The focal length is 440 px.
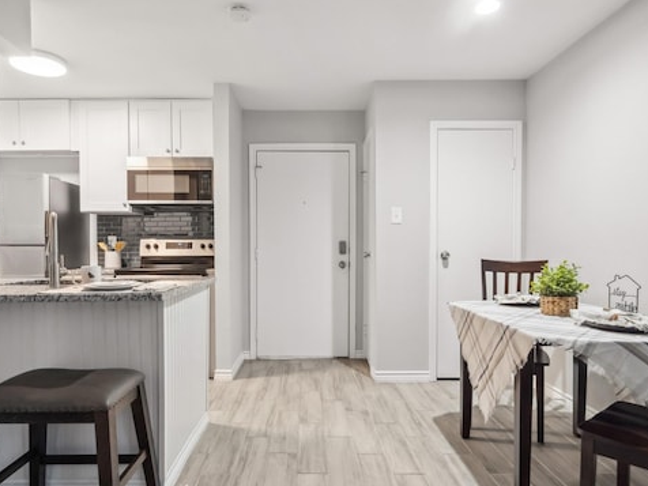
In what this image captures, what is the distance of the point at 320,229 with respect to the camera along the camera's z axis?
4.22m

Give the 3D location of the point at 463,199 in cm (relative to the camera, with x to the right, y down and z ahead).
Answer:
(110, -34, 355)

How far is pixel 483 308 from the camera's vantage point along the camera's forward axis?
2295mm

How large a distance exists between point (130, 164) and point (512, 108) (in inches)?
125

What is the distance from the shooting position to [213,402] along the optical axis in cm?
302

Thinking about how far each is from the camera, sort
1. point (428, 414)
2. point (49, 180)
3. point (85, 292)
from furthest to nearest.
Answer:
1. point (49, 180)
2. point (428, 414)
3. point (85, 292)

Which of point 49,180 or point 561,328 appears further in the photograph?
point 49,180

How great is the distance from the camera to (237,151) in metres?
3.89

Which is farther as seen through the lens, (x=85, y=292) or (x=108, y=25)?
(x=108, y=25)

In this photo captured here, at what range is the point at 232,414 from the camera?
9.17 ft

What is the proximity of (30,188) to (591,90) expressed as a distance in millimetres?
4065

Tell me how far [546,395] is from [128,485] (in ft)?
9.05

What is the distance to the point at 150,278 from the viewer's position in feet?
11.2

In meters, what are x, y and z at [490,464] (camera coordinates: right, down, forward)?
(0.80, 1.07, 2.15)

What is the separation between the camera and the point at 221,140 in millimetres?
3515

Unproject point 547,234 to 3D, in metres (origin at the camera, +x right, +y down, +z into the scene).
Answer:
(1.62, -0.06, 3.29)

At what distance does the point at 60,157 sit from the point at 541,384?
418 cm

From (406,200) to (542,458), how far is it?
6.39ft

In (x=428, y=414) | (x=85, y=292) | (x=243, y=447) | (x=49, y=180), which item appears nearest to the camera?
(x=85, y=292)

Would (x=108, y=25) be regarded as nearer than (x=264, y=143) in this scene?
Yes

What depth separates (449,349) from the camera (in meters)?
3.54

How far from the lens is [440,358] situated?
3537 mm

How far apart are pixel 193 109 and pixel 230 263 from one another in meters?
1.45
